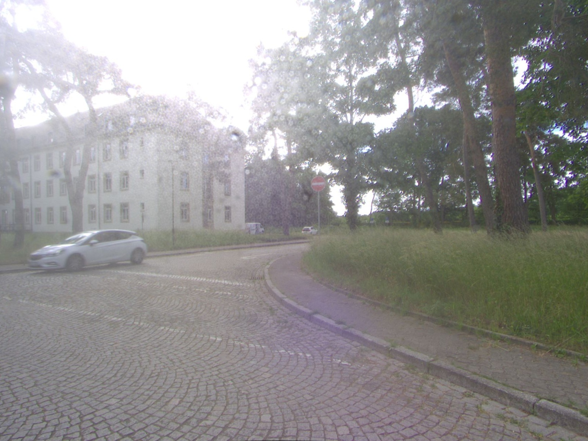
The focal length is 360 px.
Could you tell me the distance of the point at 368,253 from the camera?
355 inches

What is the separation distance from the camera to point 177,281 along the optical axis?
10.1 metres

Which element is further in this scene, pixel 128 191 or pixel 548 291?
pixel 128 191

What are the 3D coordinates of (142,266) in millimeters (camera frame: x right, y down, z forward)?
(-5881, 1722, 13706)

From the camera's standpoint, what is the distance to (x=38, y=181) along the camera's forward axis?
160 feet

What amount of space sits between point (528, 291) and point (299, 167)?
1317 centimetres

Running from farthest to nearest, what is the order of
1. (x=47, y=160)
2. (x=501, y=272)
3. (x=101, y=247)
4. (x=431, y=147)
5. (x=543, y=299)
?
(x=47, y=160)
(x=431, y=147)
(x=101, y=247)
(x=501, y=272)
(x=543, y=299)

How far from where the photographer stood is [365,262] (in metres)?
8.68

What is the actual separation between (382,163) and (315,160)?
11.6 ft

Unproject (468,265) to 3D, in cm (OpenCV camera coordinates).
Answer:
(296, 74, 628)

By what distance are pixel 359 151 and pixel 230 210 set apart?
1241 inches

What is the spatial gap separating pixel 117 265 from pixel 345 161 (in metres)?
11.9

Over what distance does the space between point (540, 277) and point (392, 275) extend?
253cm

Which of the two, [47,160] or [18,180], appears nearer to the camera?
[18,180]

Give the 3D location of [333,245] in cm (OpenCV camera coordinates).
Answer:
(115, 72, 1072)

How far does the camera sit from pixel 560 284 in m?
5.21

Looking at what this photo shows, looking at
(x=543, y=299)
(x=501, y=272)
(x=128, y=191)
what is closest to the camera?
(x=543, y=299)

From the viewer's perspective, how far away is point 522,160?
9874mm

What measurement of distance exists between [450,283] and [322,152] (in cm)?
1276

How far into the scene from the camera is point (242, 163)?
52.6 m

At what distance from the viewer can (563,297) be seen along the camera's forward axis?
16.3 ft

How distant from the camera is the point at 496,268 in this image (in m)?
6.39

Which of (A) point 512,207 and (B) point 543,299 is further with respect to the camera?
(A) point 512,207
